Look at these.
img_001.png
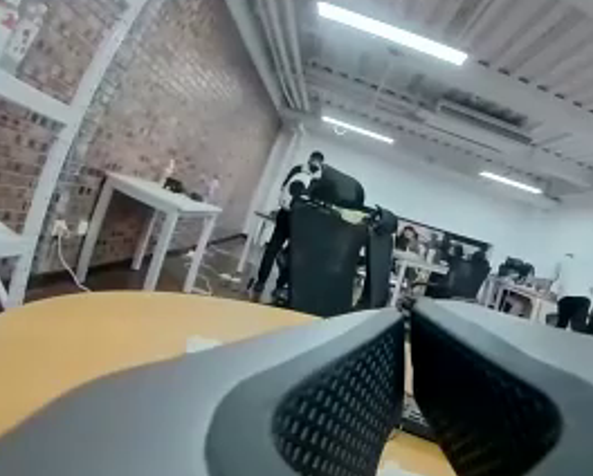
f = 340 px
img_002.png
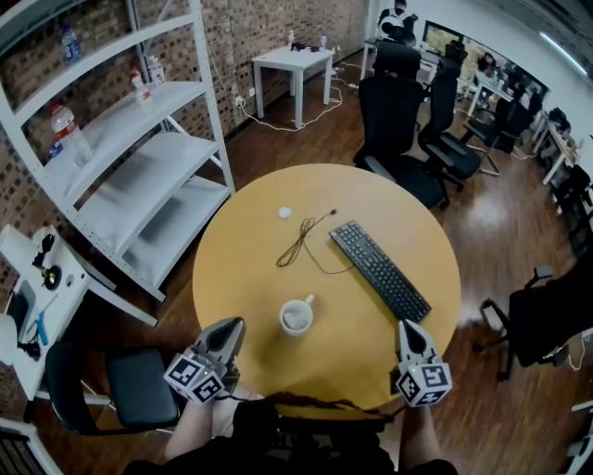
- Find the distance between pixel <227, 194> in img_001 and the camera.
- 4.31 metres
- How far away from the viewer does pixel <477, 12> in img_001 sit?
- 1.89 metres
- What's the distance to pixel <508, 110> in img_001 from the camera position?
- 3.12 metres
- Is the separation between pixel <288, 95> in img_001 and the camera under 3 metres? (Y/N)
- N
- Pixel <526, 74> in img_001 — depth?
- 2.41 metres
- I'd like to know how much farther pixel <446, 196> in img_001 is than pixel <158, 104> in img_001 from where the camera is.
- 1.61 metres
